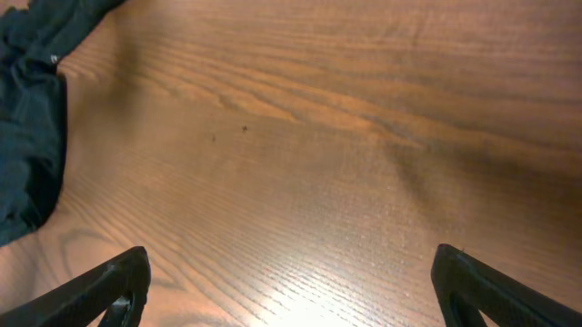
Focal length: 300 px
1. Estimate the distance from the camera to the black shirt at (27, 136). Answer in mm. No need to be exact. Don't use digits.
Four hundred forty-one millimetres.
2. Is the spot at (77, 82) further back in the scene than the spot at (403, 110)?
Yes.
3. From the camera's viewpoint, is the spot at (65, 74) closer in than the spot at (80, 204)?
No.
4. Please determine how far apart the spot at (377, 41) and the spot at (412, 35) are. Answer in mm. No need to be exact. Don't use digits.
Twenty-seven millimetres.
5. Along the optical axis, what's the offset from the spot at (377, 41) to the spot at (110, 131) (mm)? No need to be exact. Don't use digits.
One hundred thirty-two millimetres.
6. For this image, is the spot at (412, 35) less than 360 millimetres away from the camera?
Yes.
7. dist the spot at (80, 204) to the black shirt at (27, 136) (mm)? No need to be exact. Don't use digits.
One hundred seventy-two millimetres.
8. dist the spot at (77, 82) to the spot at (65, 74) (mm)? No need to be exact. Don't use digits.
Forty-nine millimetres.
